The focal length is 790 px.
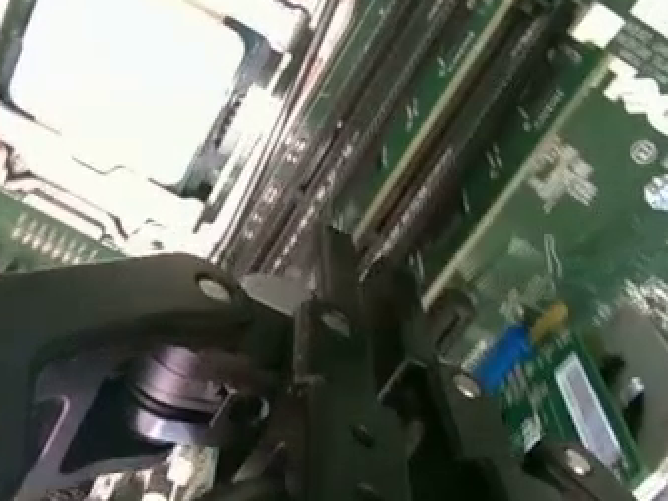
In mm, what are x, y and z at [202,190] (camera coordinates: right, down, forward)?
(-31, -14, 187)

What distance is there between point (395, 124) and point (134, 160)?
0.198 ft

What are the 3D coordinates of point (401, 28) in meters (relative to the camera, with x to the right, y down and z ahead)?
(0.014, -0.047, 0.175)

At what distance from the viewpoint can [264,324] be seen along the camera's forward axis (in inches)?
4.97

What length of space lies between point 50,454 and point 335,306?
0.180 ft

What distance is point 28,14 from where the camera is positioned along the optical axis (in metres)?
0.17

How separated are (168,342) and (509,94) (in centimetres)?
10.3

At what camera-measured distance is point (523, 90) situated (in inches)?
6.76

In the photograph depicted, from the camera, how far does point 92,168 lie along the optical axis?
0.18 m

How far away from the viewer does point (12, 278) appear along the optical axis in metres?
0.10

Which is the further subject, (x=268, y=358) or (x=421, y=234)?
(x=421, y=234)

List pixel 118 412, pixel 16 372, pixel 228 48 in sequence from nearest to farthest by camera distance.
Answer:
pixel 16 372
pixel 118 412
pixel 228 48

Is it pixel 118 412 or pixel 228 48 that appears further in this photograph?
pixel 228 48

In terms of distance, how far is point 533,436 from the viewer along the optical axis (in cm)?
17.4

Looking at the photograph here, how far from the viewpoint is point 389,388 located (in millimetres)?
132

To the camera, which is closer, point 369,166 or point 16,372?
point 16,372

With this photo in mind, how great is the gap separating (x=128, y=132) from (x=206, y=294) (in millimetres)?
74

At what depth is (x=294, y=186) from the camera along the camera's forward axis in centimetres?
19.0

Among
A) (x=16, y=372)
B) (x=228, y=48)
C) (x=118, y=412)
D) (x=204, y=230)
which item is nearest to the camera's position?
(x=16, y=372)

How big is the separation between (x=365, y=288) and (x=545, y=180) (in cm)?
6.1

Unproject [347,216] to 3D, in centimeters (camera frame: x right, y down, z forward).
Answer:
(0.3, -0.8, 19.3)

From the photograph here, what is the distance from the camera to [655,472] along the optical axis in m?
0.14
